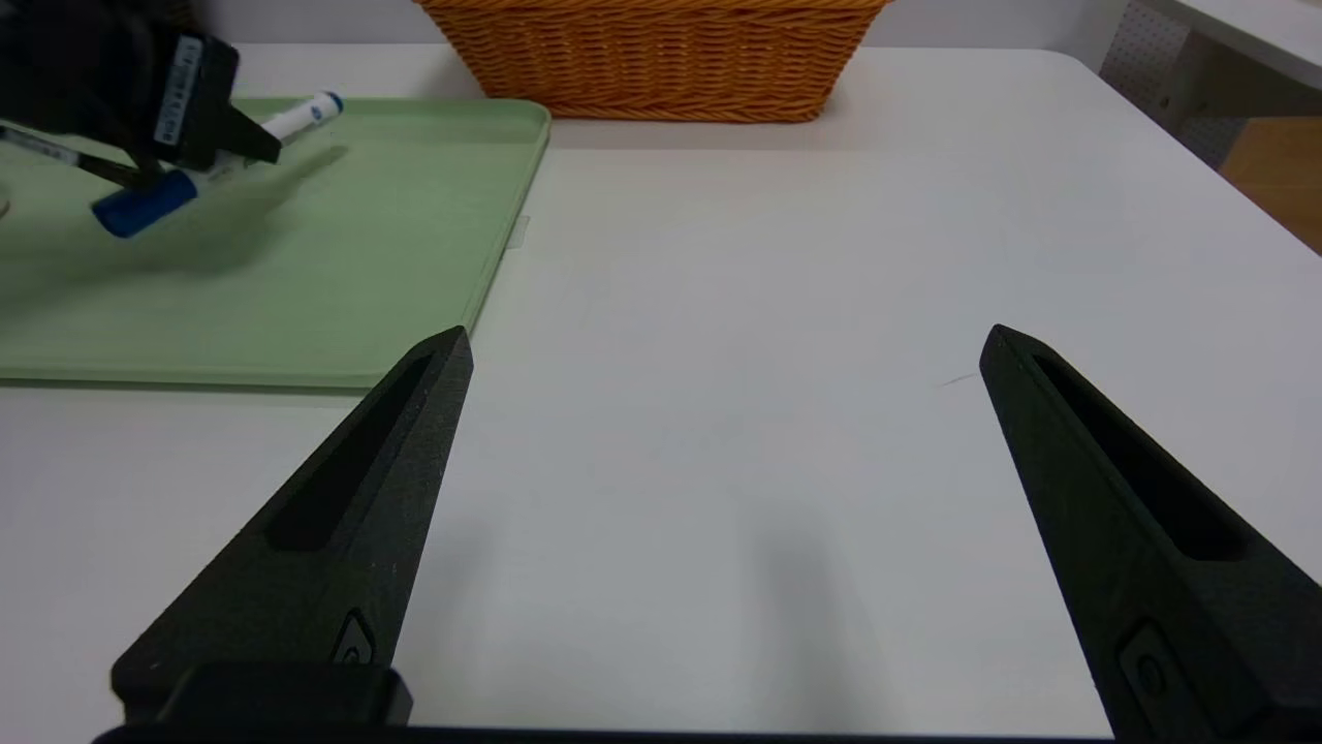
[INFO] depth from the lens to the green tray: 34.4 cm
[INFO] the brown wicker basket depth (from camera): 40.5 cm
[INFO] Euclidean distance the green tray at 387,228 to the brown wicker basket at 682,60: 20.1 cm
